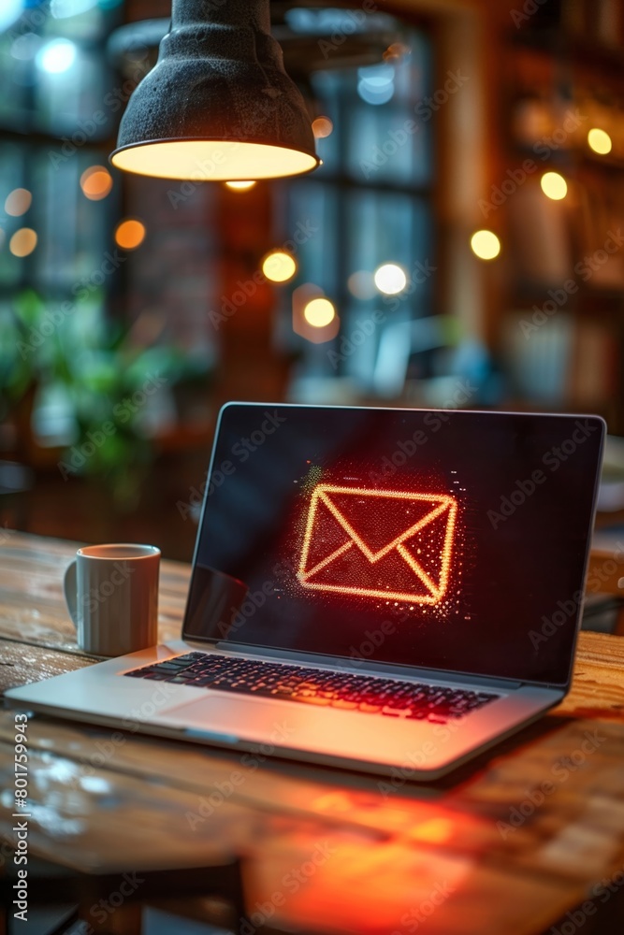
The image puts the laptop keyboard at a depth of 1.27 m.
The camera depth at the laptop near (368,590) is 1.35 m.
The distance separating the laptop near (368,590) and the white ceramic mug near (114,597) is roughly 0.22 m.
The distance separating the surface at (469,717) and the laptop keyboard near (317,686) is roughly 0.13 m.
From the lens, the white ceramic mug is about 1.41 m away.
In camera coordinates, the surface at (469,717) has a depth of 1.20 m.
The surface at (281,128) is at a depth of 1.37 m.
